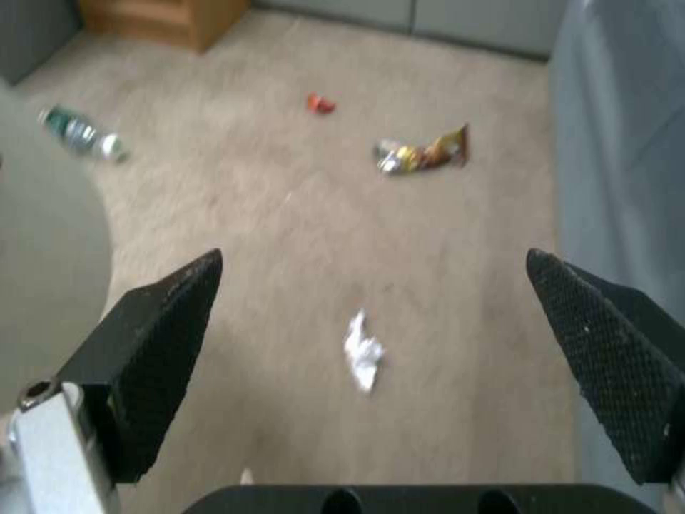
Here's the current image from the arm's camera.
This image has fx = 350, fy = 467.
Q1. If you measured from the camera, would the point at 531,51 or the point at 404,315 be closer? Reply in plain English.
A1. Should be the point at 404,315.

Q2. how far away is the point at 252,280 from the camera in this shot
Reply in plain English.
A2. Somewhere near 55.2 centimetres.

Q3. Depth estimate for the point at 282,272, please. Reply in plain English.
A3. The point at 282,272 sits about 56.1 centimetres away.

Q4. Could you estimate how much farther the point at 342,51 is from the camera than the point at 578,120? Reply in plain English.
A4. By about 41.0 centimetres.

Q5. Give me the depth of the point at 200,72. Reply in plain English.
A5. I'd say 94.1 centimetres.

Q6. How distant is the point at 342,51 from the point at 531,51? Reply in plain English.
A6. Looks like 53.8 centimetres.

